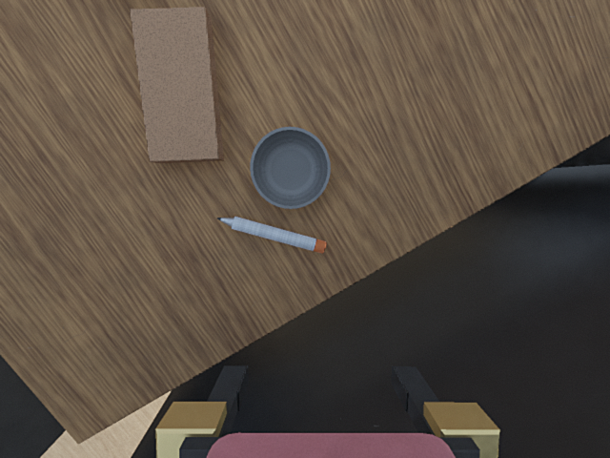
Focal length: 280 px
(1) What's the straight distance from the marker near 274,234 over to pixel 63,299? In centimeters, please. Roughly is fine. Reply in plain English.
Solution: The estimated distance from pixel 63,299 to the marker near 274,234 is 26 cm.
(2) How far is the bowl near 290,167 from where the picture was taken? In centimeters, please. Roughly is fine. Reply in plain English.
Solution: Measured from the camera, the bowl near 290,167 is 31 cm away.
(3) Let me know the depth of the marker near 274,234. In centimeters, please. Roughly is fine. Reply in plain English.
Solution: From the lens, the marker near 274,234 is about 31 cm away.
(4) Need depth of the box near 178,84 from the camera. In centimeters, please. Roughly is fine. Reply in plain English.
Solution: The z-distance from the camera to the box near 178,84 is 28 cm.
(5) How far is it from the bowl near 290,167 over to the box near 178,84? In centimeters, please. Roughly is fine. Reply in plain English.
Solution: As the crow flies, the bowl near 290,167 to the box near 178,84 is 14 cm.
